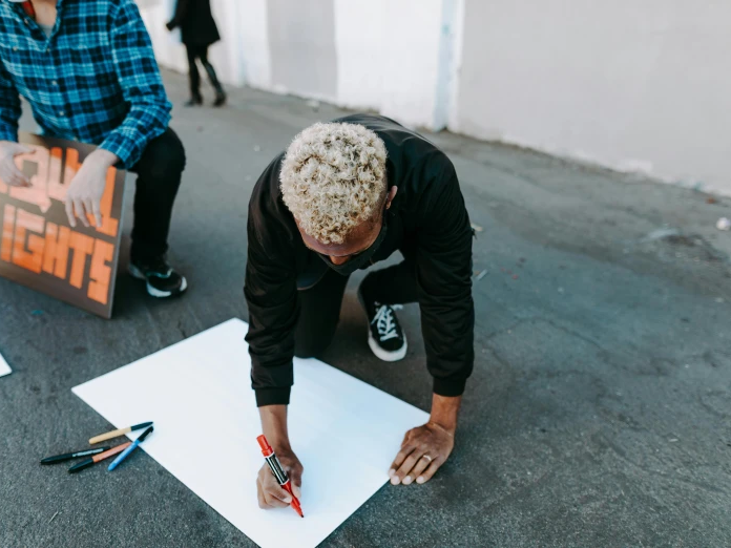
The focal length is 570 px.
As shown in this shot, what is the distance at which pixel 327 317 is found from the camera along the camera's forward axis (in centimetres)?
184

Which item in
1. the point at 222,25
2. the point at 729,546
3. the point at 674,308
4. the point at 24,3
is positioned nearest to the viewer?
the point at 729,546

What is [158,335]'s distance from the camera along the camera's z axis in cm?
207

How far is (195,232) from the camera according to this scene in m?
2.93

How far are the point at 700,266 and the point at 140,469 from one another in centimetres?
244

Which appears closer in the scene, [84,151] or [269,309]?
[269,309]

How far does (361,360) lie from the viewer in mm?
1949

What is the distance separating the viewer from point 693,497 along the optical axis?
4.66 ft

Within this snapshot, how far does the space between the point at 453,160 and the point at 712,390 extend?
8.57 ft

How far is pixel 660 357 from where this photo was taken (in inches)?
77.4

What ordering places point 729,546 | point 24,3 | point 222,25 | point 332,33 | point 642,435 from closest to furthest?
point 729,546, point 642,435, point 24,3, point 332,33, point 222,25

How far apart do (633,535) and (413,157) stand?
0.98m

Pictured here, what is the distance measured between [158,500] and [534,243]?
2.11 metres

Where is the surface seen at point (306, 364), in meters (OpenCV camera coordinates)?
(-0.20, 0.30, 1.91)

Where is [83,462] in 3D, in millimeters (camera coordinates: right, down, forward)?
(-730, 488, 1456)

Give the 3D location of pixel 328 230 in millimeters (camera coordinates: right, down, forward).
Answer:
(-63, -74, 965)

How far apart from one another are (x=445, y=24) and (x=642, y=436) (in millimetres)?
3647

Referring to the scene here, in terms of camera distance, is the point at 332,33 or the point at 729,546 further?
the point at 332,33

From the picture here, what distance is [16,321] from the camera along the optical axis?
212cm

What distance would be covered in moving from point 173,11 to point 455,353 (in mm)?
5301

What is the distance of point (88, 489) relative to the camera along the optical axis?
139 cm

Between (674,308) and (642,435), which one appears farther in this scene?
(674,308)

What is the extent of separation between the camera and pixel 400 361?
6.36 ft
